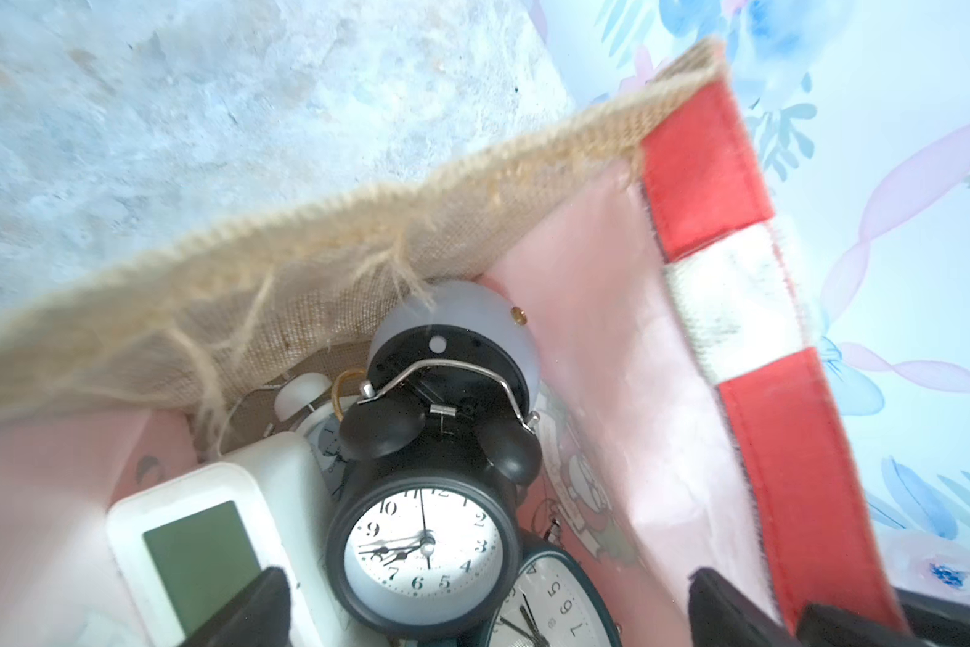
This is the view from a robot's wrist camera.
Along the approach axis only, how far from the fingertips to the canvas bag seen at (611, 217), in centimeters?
8 centimeters
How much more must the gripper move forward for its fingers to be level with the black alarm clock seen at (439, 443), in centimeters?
8 centimeters
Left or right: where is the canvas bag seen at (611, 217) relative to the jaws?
right
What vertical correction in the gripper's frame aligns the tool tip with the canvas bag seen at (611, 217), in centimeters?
up 6 centimeters
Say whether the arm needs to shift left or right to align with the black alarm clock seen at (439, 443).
left
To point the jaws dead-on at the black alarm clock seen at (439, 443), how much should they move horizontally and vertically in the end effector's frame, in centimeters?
left 3 centimeters, down 3 centimeters
